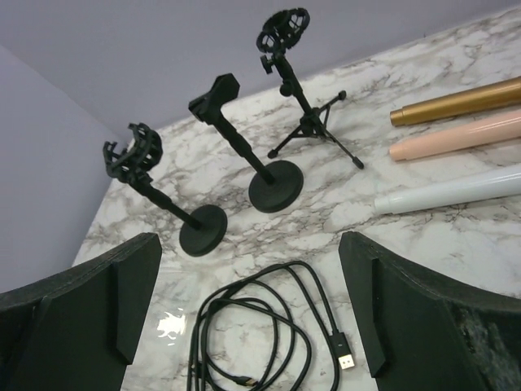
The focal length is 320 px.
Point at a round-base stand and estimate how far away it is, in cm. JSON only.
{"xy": [270, 199], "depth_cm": 57.6}
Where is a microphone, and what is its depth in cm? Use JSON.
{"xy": [503, 126], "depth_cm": 41.4}
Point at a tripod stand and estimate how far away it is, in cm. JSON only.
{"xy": [282, 30], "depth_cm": 50.6}
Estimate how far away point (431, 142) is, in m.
0.459
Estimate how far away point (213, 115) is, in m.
0.444
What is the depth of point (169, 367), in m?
0.509
